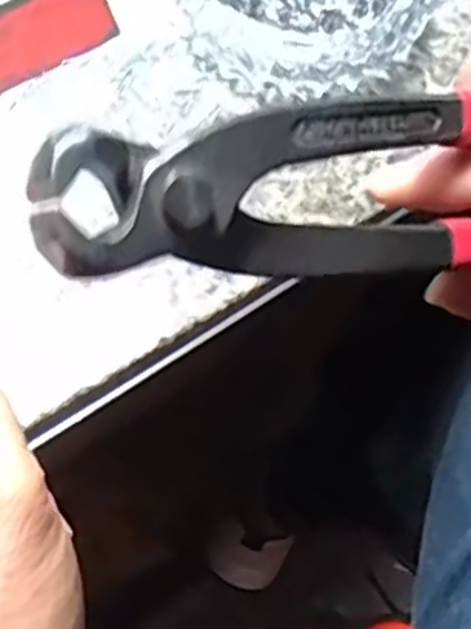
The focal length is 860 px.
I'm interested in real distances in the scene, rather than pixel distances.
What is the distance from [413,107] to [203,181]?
53 millimetres

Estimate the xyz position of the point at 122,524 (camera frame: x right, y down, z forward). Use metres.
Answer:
(-0.128, 0.236, 0.947)

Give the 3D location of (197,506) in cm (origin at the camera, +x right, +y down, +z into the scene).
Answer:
(-4.3, 21.2, 94.2)

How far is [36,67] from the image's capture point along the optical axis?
1.347 ft

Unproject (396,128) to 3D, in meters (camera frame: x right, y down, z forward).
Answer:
(0.032, -0.037, 0.180)

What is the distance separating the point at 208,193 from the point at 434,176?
65mm

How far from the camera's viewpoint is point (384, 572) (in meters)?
1.070

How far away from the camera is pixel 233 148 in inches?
6.28

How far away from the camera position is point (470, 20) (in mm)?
465

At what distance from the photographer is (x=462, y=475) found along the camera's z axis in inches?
21.09

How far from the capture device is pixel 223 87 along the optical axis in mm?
423

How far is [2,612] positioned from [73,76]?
323 millimetres

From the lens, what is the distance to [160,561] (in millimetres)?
951

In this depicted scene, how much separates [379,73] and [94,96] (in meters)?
0.137

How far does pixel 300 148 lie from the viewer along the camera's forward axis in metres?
0.169

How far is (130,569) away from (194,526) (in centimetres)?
8.9

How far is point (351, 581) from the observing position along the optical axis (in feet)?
3.560
